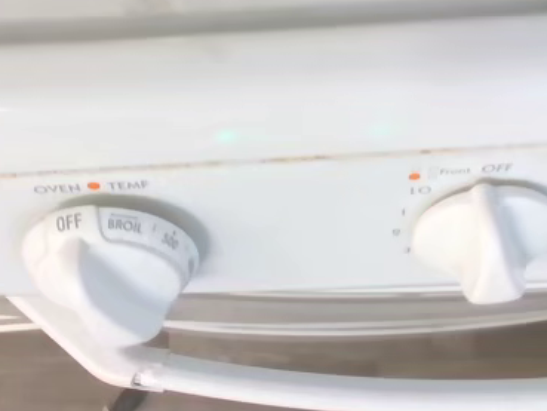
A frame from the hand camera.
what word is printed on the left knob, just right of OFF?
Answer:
The word BROIL is printed there.
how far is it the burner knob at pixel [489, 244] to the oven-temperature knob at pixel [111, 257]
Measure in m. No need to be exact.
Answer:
0.12 metres
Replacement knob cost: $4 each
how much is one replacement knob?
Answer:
A replacement knob costs $4.
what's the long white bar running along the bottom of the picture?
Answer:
oven door handle
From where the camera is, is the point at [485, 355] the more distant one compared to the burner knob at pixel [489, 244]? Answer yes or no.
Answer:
Yes
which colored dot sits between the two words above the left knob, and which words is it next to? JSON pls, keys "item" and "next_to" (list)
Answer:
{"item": "orange dot", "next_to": ["OVEN", "TEMP"]}
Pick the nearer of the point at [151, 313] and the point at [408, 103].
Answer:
The point at [408, 103]
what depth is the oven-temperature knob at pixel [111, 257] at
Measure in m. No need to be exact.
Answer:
0.29 metres
